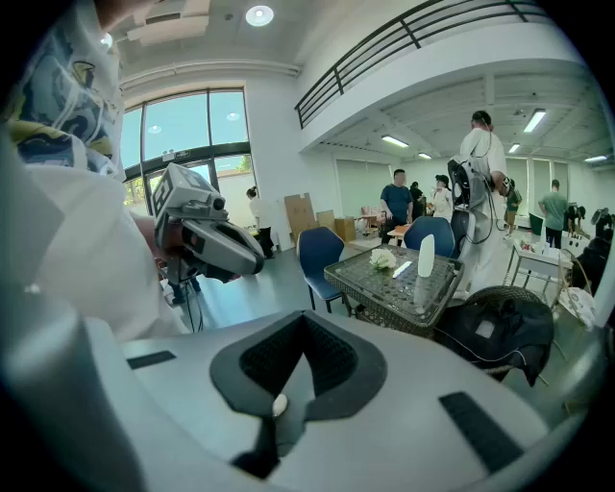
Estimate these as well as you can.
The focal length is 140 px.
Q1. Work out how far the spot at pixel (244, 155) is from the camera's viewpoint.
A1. Roughly 3173 mm

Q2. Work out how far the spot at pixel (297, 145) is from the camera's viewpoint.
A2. Roughly 3495 mm

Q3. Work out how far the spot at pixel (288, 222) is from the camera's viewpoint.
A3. Roughly 3791 mm

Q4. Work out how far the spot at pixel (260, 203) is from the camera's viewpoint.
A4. Roughly 3327 mm

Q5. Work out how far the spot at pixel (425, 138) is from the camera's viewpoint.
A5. Roughly 3021 mm

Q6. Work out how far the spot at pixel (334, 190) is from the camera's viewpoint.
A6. Roughly 4348 mm

